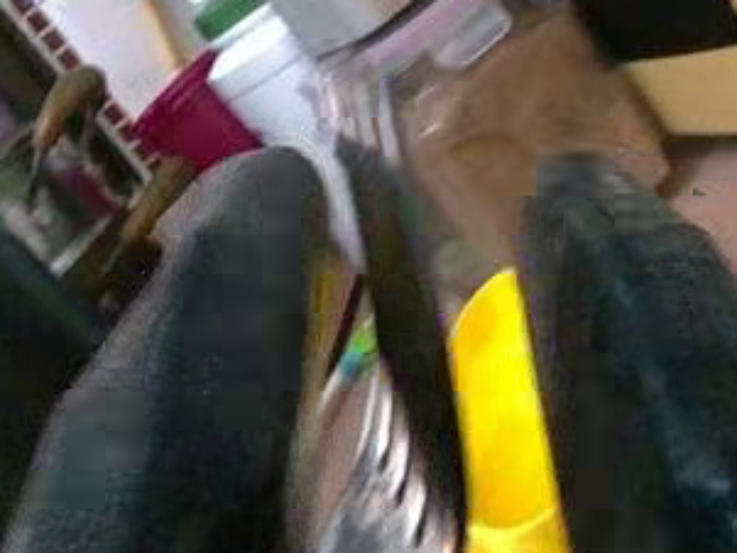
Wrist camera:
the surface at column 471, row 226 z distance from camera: 17.0 inches
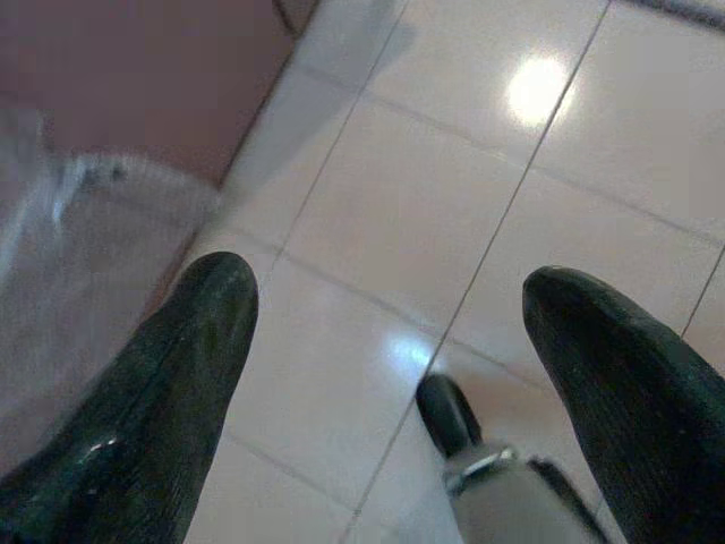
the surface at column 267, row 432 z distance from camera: 28.7 inches
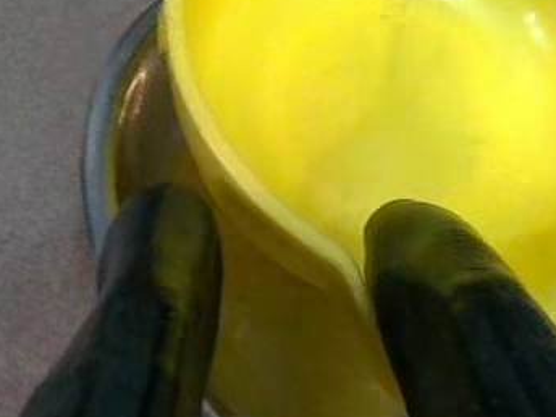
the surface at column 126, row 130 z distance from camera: 5.7 inches
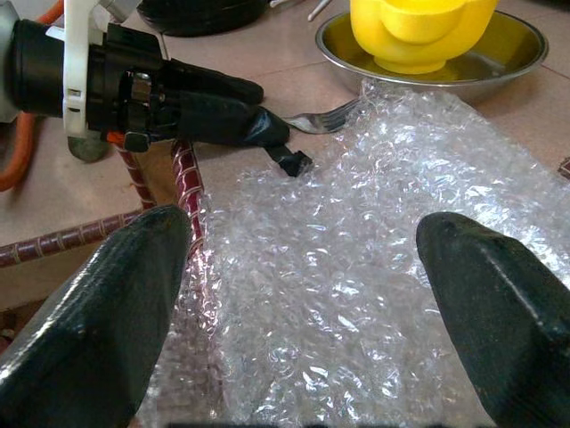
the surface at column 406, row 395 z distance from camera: 3.9 inches
